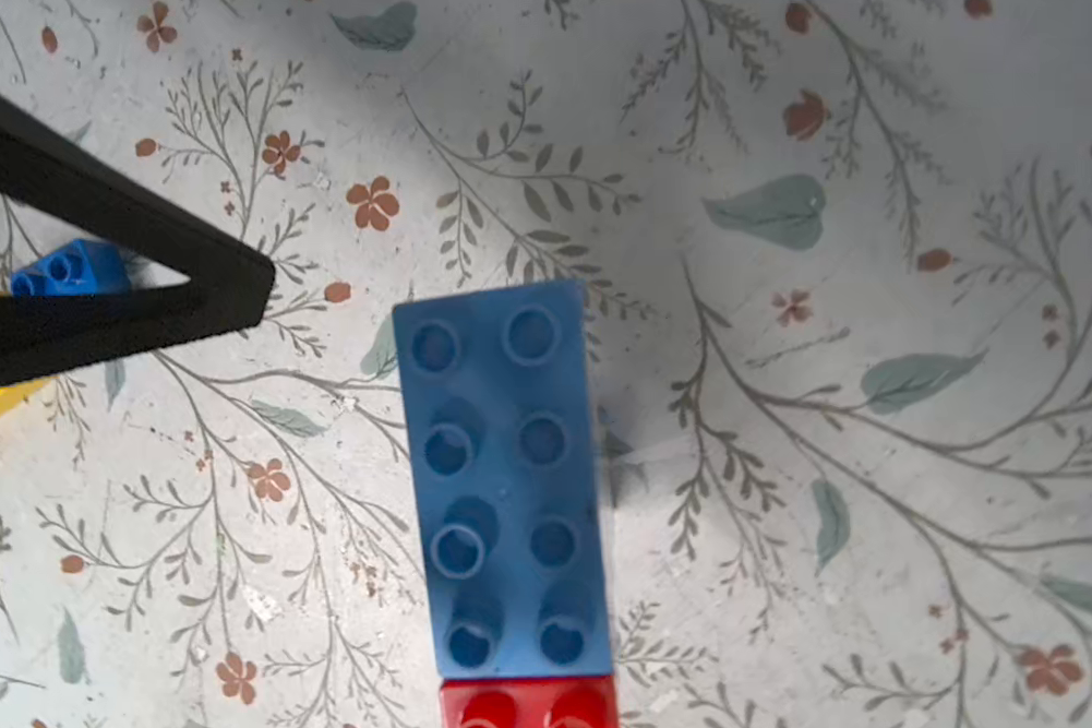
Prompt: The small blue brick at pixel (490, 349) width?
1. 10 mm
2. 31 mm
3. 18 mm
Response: 2. 31 mm

